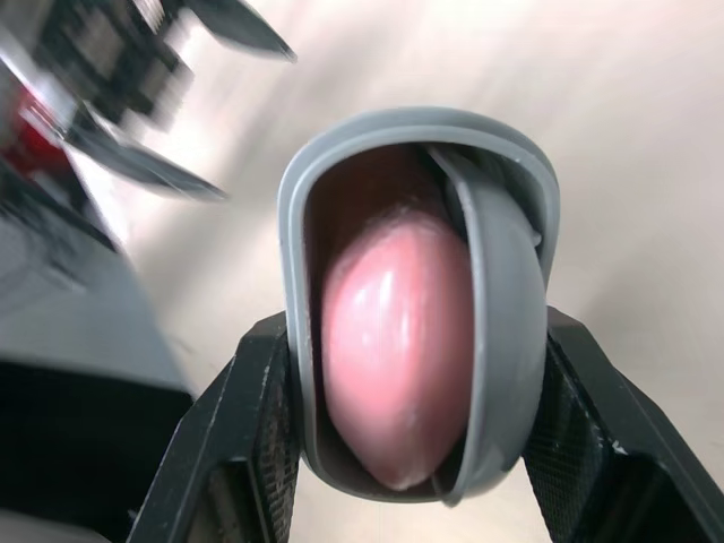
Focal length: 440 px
The range from the camera to the point at column 351, row 360 is 61 mm.
Going straight from the point at column 545, row 368 to the point at column 556, row 482 covers 16 mm.
The depth of the point at column 394, row 213 is 66 mm.
In camera coordinates, the point at column 556, row 482 has a depth of 64 mm.
Relative to the camera, the point at column 398, row 467 sits at a depth of 62 mm.
